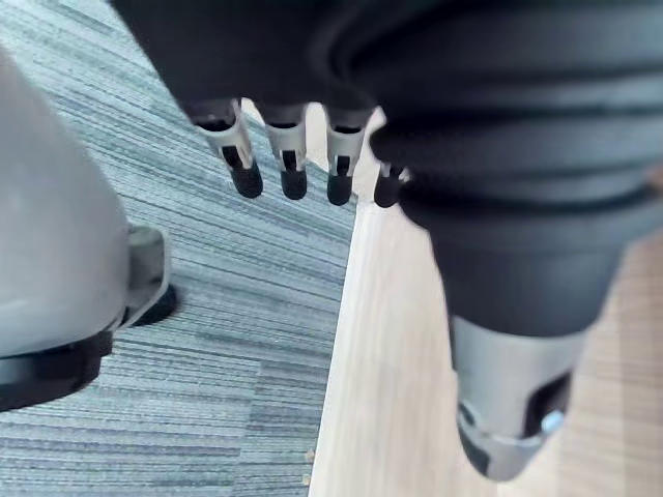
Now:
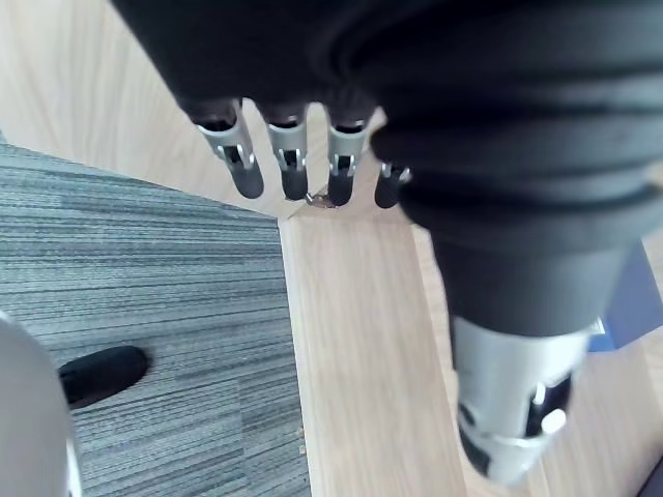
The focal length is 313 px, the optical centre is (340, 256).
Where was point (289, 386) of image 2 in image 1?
[314, 394]
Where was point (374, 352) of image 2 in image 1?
[428, 389]
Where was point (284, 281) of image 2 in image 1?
[344, 271]
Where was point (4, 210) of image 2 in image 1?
[92, 92]
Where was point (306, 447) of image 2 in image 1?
[310, 478]
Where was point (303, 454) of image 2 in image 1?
[305, 485]
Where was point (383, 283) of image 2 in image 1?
hidden
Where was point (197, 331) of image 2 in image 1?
[236, 290]
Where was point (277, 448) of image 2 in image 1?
[278, 465]
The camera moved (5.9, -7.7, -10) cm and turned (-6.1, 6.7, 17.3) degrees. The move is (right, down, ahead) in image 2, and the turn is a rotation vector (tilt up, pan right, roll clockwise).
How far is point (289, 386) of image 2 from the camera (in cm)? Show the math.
Same point in image 1: (314, 394)
Lens distortion: small
With the camera's turn undone = (314, 394) rotated by (6.1, -6.7, -17.3) degrees = (315, 364)
Parallax in x = 315 - 289 = 26 px
Pixels from centre = 315 - 340 = -25 px
Depth = (focal length * move right - pixels from centre * move ahead) / parallax = (313 * 5.9 - (-25) * (-10)) / 26 = (1846.7 - 250) / 26 = 1596.7 / 26 = 61.4 cm
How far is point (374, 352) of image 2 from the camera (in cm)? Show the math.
Same point in image 1: (428, 389)
Lens distortion: small
With the camera's turn undone = (428, 389) rotated by (6.1, -6.7, -17.3) degrees = (416, 324)
Parallax in x = 416 - 374 = 42 px
Pixels from centre = 416 - 340 = 76 px
Depth = (focal length * move right - pixels from centre * move ahead) / parallax = (313 * 5.9 - 76 * (-10)) / 42 = (1846.7 - (-760)) / 42 = 2606.7 / 42 = 62.1 cm
